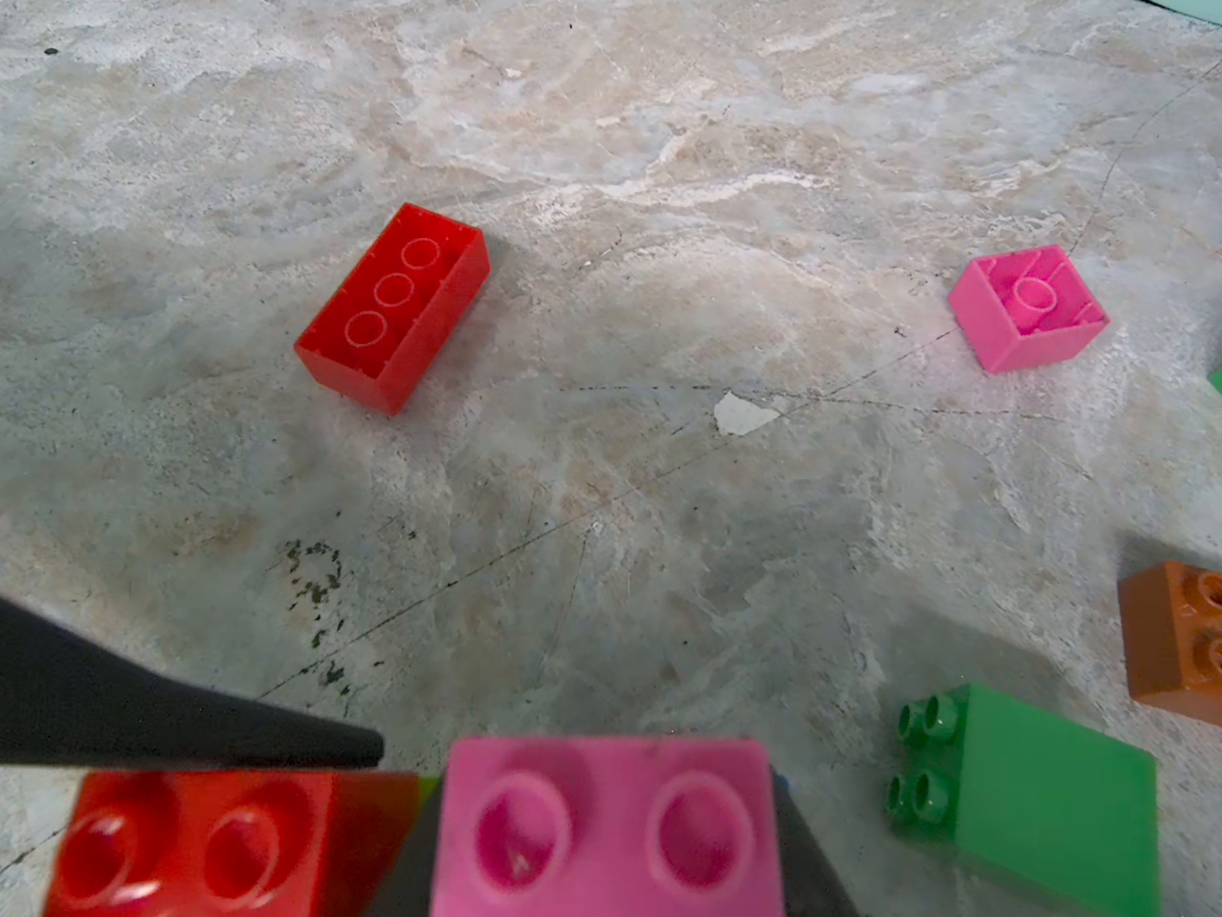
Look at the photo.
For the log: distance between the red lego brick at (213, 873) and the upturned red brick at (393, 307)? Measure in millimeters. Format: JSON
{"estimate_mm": 157}
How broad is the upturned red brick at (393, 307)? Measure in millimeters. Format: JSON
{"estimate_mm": 37}
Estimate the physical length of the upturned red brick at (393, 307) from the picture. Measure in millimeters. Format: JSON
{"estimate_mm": 66}
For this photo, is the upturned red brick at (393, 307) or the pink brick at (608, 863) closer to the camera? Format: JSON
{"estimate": "pink brick"}
